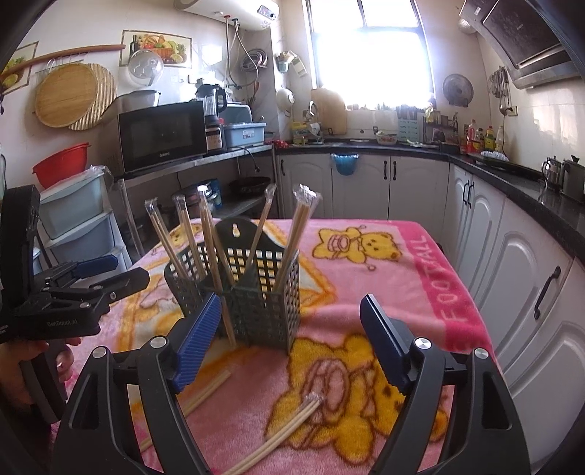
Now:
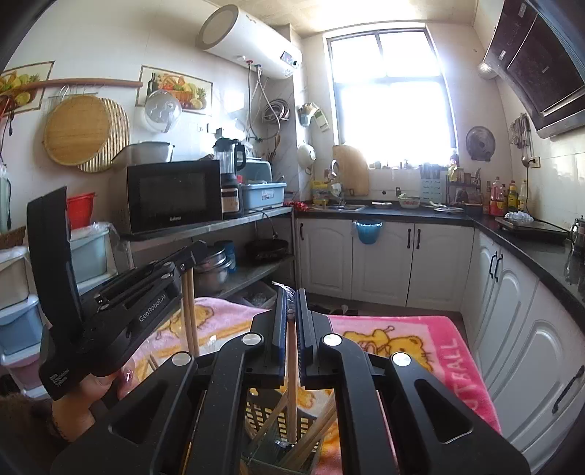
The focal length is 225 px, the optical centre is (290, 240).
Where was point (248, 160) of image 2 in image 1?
[228, 104]
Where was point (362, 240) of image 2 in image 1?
[340, 171]
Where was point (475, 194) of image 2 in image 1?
[452, 135]
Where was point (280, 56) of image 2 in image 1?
[257, 9]
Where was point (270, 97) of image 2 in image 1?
[248, 47]
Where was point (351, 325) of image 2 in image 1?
[326, 225]
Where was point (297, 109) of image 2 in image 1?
[275, 57]
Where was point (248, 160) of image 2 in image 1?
[229, 104]
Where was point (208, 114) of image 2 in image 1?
[188, 67]
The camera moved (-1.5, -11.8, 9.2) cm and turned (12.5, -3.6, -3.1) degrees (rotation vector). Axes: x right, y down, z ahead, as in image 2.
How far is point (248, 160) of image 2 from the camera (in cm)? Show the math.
Same point in image 1: (229, 104)
Lens distortion: too large to triangulate
Depth by eye: about 144.3 cm
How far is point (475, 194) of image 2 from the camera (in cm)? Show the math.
Same point in image 1: (452, 135)
Lens distortion: too large to triangulate
Depth by eye: about 126.0 cm
